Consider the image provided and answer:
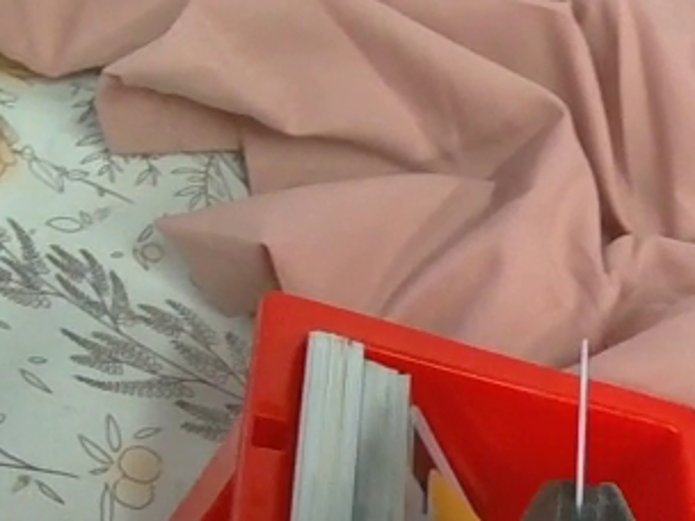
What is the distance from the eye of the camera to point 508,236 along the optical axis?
27.4 cm

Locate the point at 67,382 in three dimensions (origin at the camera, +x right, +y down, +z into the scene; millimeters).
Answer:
(-70, 33, 278)

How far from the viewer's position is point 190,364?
0.292 metres

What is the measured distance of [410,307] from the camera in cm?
27.3

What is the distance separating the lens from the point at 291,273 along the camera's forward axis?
0.269 meters

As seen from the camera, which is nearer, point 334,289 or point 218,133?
point 334,289

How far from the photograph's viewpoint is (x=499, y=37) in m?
0.314

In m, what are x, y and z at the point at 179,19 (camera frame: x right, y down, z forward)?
(-0.043, -0.065, 0.299)

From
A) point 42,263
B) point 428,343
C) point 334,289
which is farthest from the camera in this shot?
point 42,263

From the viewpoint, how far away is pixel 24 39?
12.45 inches

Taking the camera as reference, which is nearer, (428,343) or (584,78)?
(428,343)

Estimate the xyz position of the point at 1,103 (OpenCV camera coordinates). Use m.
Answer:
(-0.094, -0.043, 0.319)

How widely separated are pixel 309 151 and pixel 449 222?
5.8 centimetres

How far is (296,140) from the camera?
326 mm

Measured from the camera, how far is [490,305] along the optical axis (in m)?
0.269

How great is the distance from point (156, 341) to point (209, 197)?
0.056 m

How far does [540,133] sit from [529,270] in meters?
0.048

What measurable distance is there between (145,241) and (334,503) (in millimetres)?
142

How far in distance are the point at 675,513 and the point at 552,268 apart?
7.9cm

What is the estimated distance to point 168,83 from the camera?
298 mm

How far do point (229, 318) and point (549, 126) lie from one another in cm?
11.0

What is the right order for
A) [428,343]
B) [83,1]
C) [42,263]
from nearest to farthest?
[428,343]
[42,263]
[83,1]
